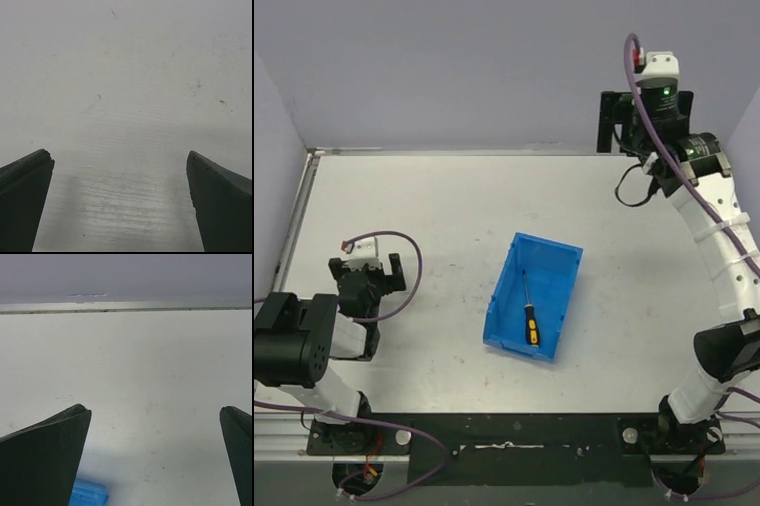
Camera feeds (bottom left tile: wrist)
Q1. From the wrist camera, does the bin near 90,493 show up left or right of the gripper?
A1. left

